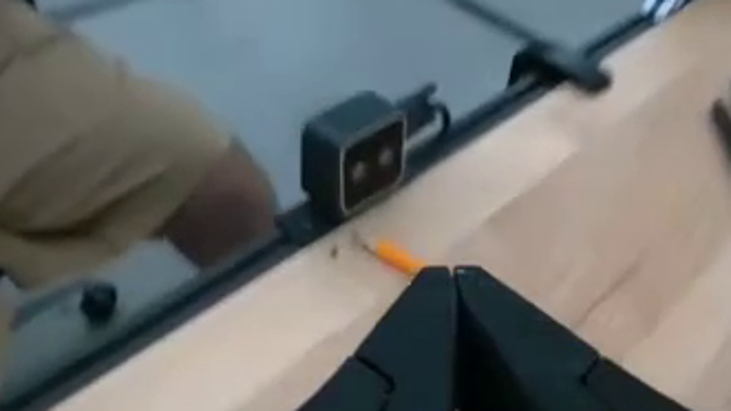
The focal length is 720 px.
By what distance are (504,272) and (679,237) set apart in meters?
0.098

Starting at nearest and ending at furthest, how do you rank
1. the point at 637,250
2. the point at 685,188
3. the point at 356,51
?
the point at 637,250
the point at 685,188
the point at 356,51

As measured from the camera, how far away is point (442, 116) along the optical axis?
0.410m

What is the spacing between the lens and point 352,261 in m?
0.334

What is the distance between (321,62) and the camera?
6.137 feet

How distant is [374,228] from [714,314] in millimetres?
162

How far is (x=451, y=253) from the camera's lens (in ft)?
1.127

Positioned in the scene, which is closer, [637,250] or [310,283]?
[310,283]

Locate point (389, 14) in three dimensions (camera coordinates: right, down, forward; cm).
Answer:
(7.2, -56.3, 208.5)

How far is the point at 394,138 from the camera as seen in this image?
0.341 metres

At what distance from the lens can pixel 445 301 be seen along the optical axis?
8.9 centimetres

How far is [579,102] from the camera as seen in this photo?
439mm

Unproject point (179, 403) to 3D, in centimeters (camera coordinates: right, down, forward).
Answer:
(-7.1, 7.5, 27.8)

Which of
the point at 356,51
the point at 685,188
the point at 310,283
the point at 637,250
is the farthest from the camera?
the point at 356,51

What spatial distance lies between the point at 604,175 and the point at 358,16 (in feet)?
5.768

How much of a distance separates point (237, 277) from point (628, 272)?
18.4 cm

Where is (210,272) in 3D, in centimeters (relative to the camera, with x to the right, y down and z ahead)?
(-7.0, 3.0, 32.5)

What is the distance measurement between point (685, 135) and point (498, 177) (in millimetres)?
129

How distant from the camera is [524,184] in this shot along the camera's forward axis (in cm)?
38.1

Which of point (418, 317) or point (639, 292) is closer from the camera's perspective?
point (418, 317)

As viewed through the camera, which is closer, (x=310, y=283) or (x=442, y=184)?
(x=310, y=283)

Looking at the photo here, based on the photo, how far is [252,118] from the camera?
1676 millimetres
